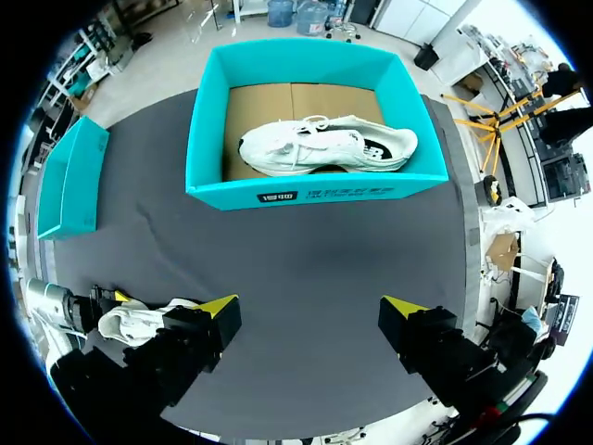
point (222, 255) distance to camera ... 32.4 centimetres
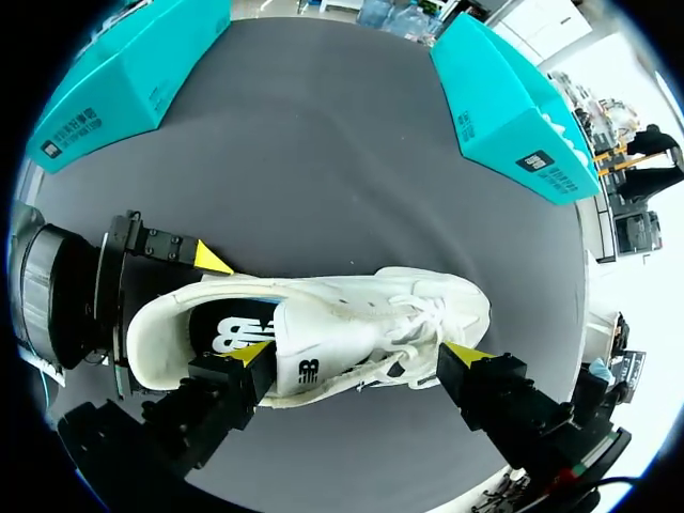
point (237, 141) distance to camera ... 18.5 centimetres
